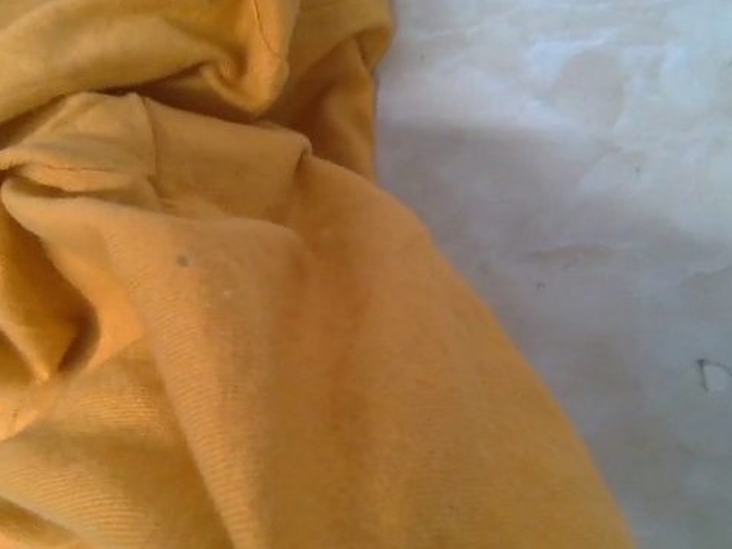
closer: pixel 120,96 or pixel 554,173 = pixel 120,96
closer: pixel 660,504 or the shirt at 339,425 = shirt at 339,425
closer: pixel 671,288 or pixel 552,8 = pixel 671,288
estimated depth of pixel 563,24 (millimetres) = 181
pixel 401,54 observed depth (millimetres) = 195
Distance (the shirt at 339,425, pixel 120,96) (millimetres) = 82
